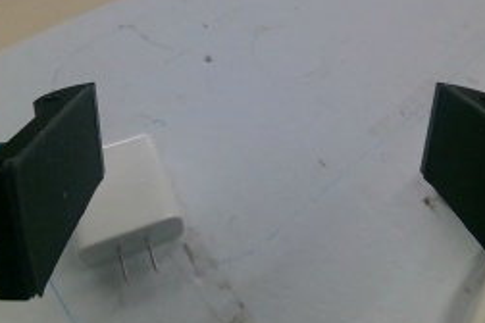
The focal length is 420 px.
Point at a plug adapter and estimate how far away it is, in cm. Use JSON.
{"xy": [129, 222], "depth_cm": 18.0}
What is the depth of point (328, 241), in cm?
20.3
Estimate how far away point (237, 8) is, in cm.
31.1
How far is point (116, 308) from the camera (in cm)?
18.3
